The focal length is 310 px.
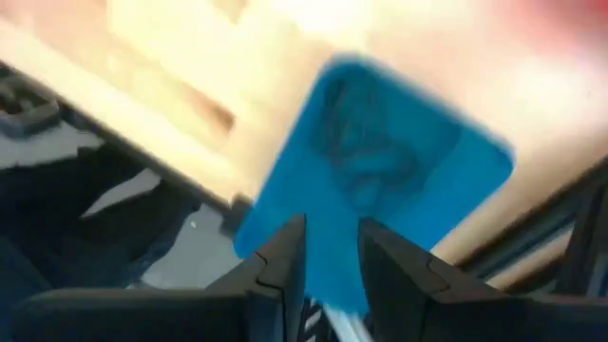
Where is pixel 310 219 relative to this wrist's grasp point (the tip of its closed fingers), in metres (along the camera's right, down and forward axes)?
(-0.005, 0.028, 0.197)

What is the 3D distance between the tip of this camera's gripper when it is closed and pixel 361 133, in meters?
0.16

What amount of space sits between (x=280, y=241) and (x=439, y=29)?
0.641 feet

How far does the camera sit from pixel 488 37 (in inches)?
7.95

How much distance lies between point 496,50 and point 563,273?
0.15 m

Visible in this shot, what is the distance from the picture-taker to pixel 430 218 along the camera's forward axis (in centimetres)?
23.0

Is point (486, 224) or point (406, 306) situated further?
point (486, 224)

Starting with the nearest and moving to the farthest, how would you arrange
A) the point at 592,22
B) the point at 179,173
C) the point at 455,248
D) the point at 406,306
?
the point at 406,306 < the point at 592,22 < the point at 455,248 < the point at 179,173

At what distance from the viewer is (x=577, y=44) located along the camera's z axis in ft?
0.64

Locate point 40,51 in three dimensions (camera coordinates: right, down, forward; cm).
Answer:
(-24.2, -11.1, 27.9)

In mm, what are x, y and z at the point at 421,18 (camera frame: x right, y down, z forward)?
(78, -103, 205)

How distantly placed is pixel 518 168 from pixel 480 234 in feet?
0.23

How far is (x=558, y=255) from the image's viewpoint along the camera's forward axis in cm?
25.7

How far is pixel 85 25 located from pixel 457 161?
1.065ft

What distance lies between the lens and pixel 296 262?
0.07 meters

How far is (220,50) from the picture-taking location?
0.24m

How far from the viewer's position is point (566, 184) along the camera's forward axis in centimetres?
23.7

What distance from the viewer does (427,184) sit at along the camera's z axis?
258 millimetres

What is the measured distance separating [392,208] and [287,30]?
0.17 metres

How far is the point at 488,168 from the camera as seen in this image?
19.0 centimetres

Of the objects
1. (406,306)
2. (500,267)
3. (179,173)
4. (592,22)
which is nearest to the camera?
(406,306)

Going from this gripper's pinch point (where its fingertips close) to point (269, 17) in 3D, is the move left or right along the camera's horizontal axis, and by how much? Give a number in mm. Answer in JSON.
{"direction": "left", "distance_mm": 37}

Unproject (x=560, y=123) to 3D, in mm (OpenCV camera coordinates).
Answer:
(182, -36, 217)

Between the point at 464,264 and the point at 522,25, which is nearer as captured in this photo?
the point at 522,25

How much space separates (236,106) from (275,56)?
0.06 m

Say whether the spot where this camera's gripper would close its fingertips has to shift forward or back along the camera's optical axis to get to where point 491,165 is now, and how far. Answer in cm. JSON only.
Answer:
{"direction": "forward", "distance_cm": 7.9}

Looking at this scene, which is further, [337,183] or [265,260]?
[337,183]
